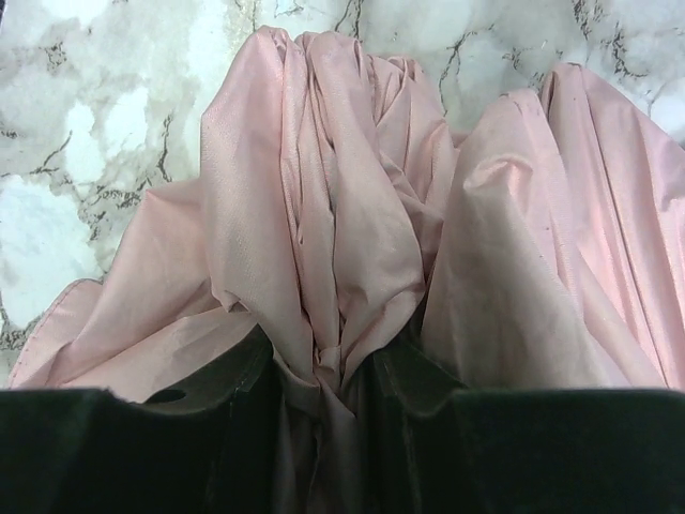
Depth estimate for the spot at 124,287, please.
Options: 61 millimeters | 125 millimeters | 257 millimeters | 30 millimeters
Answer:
125 millimeters
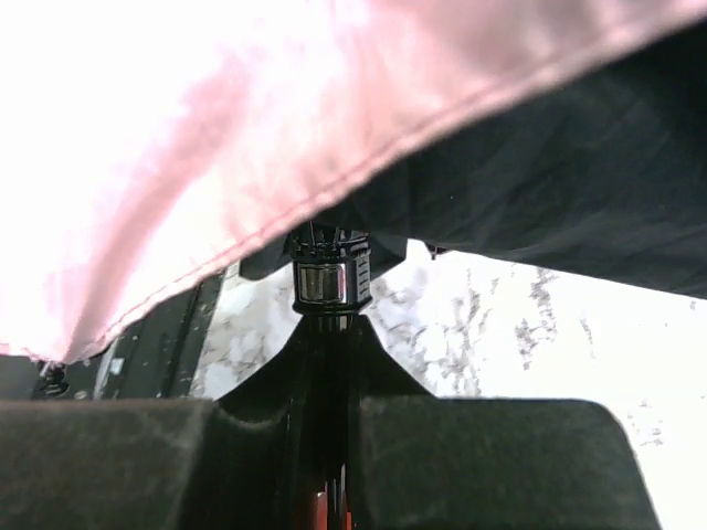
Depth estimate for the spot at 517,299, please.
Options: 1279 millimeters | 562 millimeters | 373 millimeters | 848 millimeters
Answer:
562 millimeters
